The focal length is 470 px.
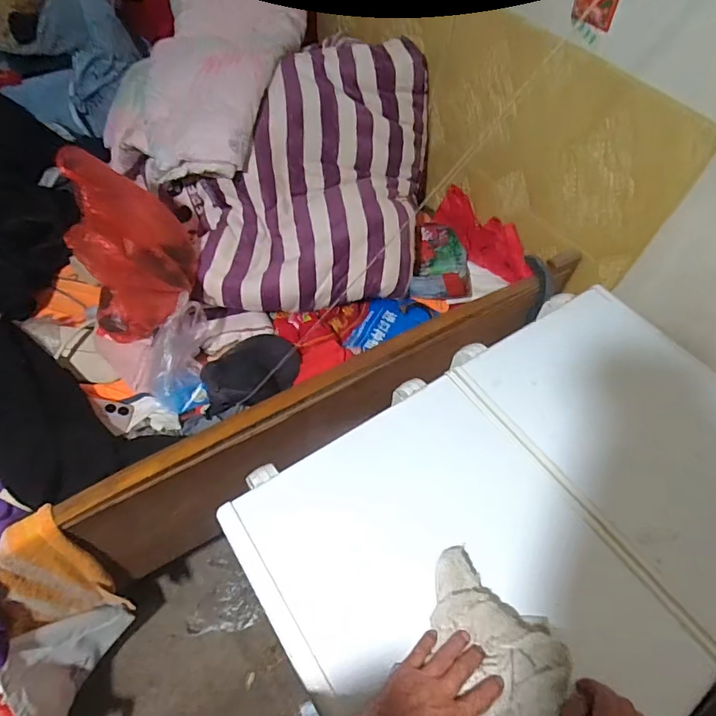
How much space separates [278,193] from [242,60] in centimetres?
29.4

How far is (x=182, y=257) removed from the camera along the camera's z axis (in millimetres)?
1058

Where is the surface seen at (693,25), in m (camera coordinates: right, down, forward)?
(0.525, -0.522, 0.741)

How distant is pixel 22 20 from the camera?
1671mm

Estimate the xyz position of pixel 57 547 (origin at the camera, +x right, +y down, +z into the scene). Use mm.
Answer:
(-450, 284, 707)

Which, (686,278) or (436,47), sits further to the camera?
(436,47)

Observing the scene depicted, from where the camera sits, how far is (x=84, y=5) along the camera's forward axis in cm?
142.7

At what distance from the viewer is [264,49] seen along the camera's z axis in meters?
1.183

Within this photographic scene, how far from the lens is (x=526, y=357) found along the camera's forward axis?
2.708 ft

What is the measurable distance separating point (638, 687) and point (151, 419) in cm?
92.0

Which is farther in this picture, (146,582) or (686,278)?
(146,582)

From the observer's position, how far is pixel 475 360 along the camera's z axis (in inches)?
32.20

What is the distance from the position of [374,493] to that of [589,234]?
30.92 inches

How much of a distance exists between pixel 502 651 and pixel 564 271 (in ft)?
2.957

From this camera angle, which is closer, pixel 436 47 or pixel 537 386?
pixel 537 386

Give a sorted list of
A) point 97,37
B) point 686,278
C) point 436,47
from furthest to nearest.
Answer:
point 97,37 → point 436,47 → point 686,278

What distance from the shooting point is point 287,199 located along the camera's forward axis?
3.880ft

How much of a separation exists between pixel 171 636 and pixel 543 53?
1633 mm

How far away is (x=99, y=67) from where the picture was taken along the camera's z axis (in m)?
1.434

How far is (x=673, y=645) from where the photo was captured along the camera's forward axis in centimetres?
63.9

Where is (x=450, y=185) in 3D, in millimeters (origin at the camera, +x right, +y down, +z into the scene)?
(266, -494, 1356)

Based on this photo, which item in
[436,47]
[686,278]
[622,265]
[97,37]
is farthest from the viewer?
[97,37]

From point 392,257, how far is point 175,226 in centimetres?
50.2
